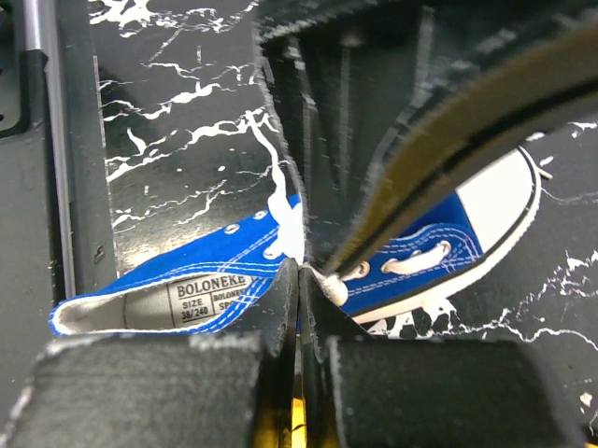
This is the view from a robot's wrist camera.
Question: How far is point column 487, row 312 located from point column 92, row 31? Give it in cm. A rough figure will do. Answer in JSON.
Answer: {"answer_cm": 35}

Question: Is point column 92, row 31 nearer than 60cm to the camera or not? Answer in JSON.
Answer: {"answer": true}

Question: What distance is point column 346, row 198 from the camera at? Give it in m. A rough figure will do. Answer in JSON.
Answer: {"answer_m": 0.10}

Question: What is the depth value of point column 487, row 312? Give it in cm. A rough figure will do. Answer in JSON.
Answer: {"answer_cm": 22}

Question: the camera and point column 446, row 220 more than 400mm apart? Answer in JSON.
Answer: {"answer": false}

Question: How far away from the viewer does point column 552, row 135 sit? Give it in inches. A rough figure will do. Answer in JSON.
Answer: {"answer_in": 9}

